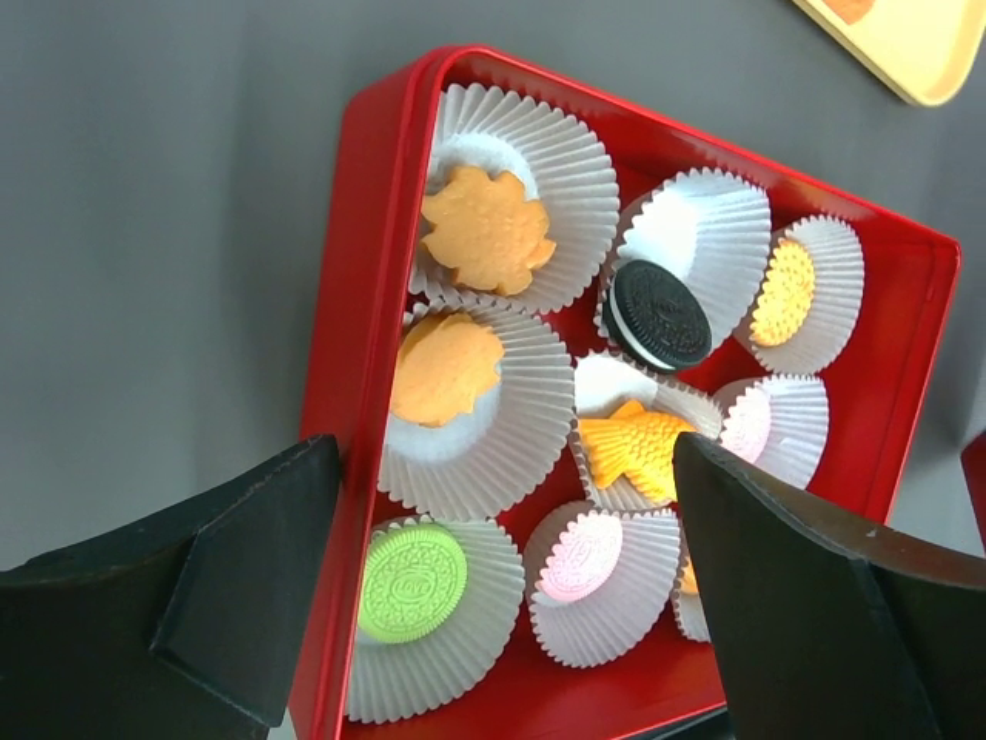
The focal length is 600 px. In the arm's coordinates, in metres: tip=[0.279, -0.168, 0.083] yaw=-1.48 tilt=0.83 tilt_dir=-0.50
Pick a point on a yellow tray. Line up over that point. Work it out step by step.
Yellow tray: pixel (918, 45)
Spot straight below the gripper: (424, 404)
Error right in the picture ≈ 0.278 m
Error up in the picture ≈ 0.147 m
Picture right, in the arm's axes = (cos(yaw), sin(yaw)) = (cos(-1.48), sin(-1.48)) = (0.091, -0.996)
Picture up, in the arm's axes = (-sin(yaw), cos(yaw)) = (0.996, 0.091)
Move = error right × picture right + error up × picture up = 0.278 × (0.091, -0.996) + 0.147 × (0.996, 0.091) = (0.172, -0.264) m
Target = tip + move = (0.279, -0.168) + (0.172, -0.264) = (0.451, -0.432) m
Distance to move = √(0.172² + (-0.264)²) = 0.315 m
Lined up already (within 0.02 m)? 0.315 ≥ 0.02, so no
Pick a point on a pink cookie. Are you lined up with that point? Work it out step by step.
Pink cookie: pixel (583, 558)
Spot straight below the gripper: (424, 404)
Error right in the picture ≈ 0.072 m
Error up in the picture ≈ -0.080 m
Picture right, in the arm's axes = (cos(yaw), sin(yaw)) = (cos(-1.48), sin(-1.48)) = (0.091, -0.996)
Picture up, in the arm's axes = (-sin(yaw), cos(yaw)) = (0.996, 0.091)
Move = error right × picture right + error up × picture up = 0.072 × (0.091, -0.996) + (-0.080) × (0.996, 0.091) = (-0.073, -0.079) m
Target = tip + move = (0.279, -0.168) + (-0.073, -0.079) = (0.206, -0.247) m
Distance to move = √((-0.073)² + (-0.079)²) = 0.108 m
Lined up (within 0.02 m)? 0.108 ≥ 0.02, so no
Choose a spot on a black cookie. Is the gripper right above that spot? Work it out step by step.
Black cookie: pixel (655, 319)
Spot straight below the gripper: (424, 404)
Error right in the picture ≈ 0.087 m
Error up in the picture ≈ 0.021 m
Picture right, in the arm's axes = (cos(yaw), sin(yaw)) = (cos(-1.48), sin(-1.48)) = (0.091, -0.996)
Picture up, in the arm's axes = (-sin(yaw), cos(yaw)) = (0.996, 0.091)
Move = error right × picture right + error up × picture up = 0.087 × (0.091, -0.996) + 0.021 × (0.996, 0.091) = (0.029, -0.085) m
Target = tip + move = (0.279, -0.168) + (0.029, -0.085) = (0.308, -0.253) m
Distance to move = √(0.029² + (-0.085)²) = 0.090 m
Lined up (within 0.02 m)? 0.090 ≥ 0.02, so no
